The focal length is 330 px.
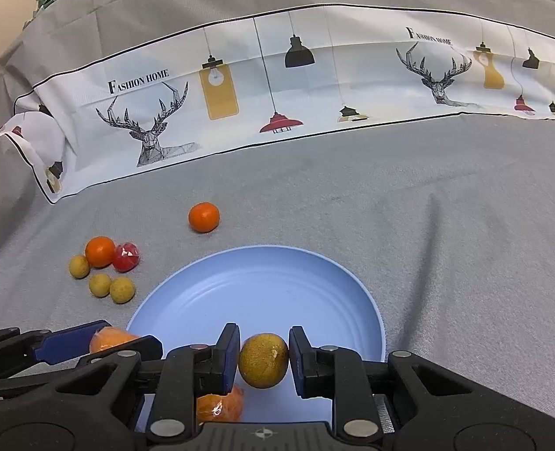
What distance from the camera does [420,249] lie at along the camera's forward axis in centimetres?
30.2

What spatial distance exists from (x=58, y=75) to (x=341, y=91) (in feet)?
1.943

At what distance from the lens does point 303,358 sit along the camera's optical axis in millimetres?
100

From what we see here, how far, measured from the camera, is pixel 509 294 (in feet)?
0.780

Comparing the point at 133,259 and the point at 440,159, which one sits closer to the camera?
the point at 133,259

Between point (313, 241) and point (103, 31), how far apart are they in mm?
613

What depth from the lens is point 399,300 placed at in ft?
0.848

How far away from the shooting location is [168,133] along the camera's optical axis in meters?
0.618

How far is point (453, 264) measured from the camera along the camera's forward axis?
27.7 centimetres

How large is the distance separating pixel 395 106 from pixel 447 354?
53.1 cm

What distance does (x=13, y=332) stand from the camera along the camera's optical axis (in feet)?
0.493

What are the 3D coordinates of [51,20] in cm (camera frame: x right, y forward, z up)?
(-49.4, 49.6, 47.9)

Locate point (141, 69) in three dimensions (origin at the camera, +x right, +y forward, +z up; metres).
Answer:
(-0.271, 0.574, 0.324)

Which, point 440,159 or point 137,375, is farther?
point 440,159

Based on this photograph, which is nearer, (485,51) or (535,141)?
(535,141)

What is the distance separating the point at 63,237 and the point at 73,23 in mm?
487

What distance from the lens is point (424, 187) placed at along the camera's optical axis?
0.386 metres

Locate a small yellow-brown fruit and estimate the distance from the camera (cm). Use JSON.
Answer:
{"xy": [264, 360], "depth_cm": 12.9}
